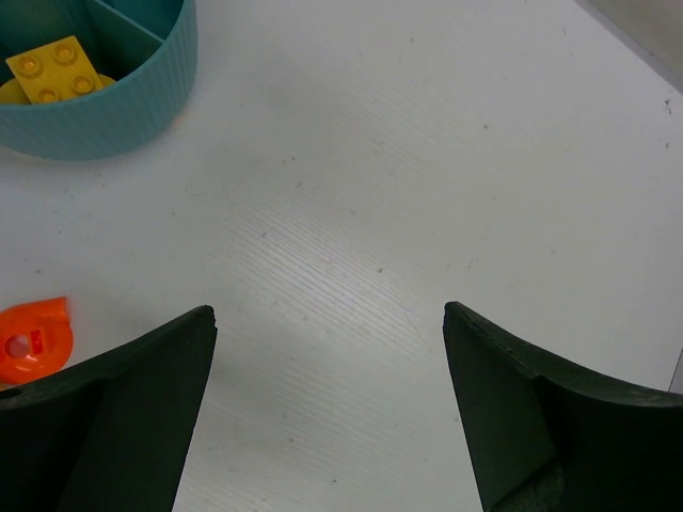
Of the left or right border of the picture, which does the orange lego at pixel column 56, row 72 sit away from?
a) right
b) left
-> a
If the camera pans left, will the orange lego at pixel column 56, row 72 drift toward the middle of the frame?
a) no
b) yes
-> b
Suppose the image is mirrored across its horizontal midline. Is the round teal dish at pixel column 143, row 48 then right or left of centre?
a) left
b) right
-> a
